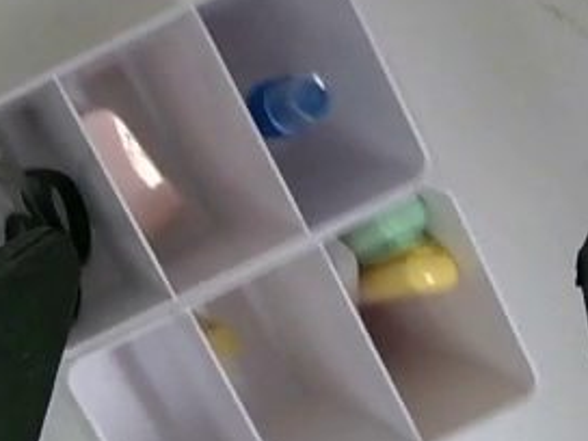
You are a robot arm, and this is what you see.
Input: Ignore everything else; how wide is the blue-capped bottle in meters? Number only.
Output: 0.022
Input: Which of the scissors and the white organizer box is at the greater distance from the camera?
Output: white organizer box
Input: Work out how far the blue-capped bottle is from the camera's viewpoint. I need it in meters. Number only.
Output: 0.300
